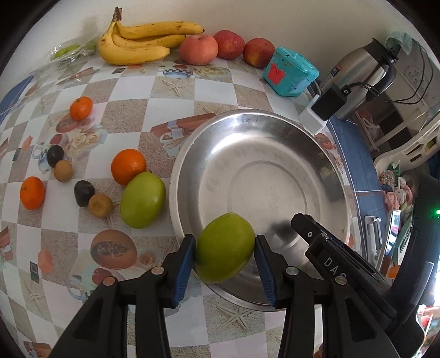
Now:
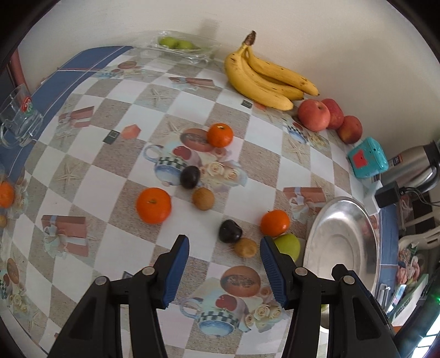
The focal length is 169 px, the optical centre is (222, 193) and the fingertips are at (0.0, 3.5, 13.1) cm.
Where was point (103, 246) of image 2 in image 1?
[18, 245]
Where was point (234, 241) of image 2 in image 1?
[87, 202]
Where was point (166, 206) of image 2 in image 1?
[35, 188]
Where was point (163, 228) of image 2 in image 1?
[43, 212]
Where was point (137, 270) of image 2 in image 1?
[35, 257]
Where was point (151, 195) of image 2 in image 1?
[24, 184]
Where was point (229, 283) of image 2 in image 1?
[99, 254]
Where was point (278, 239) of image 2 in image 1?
[129, 184]
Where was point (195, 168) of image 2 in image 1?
[56, 146]
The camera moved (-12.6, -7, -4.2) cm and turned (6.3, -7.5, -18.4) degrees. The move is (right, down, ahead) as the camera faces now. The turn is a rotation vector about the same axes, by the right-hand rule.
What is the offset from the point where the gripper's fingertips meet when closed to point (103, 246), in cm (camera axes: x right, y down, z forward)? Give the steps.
Match in image 1: (18, 245)
Lens distortion: too large to triangulate
Estimated depth ≈ 15.4 cm
Right of the camera ≈ -13.9 cm
Down from the camera ≈ 6.1 cm
Offset = (right, down, depth) − fingertips = (-13.9, 6.1, 15.4) − (0.0, 3.5, 13.1) = (-13.9, 2.6, 2.3) cm
If I closed now, would that point be between the fingertips? no
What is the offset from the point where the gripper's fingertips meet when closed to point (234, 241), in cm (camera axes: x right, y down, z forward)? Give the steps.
Match in image 1: (87, 202)
Lens distortion: too large to triangulate
Estimated depth ≈ 18.4 cm
Right of the camera = (x − centre x) × depth / focal length = (234 − 222) × 18.4 / 169 = 1.3 cm
Down from the camera = (y − centre y) × depth / focal length = (241 − 193) × 18.4 / 169 = 5.2 cm
Offset = (right, down, depth) − fingertips = (1.3, 5.2, 18.4) − (0.0, 3.5, 13.1) = (1.3, 1.7, 5.3) cm
If I closed now, would that point be between the fingertips? no
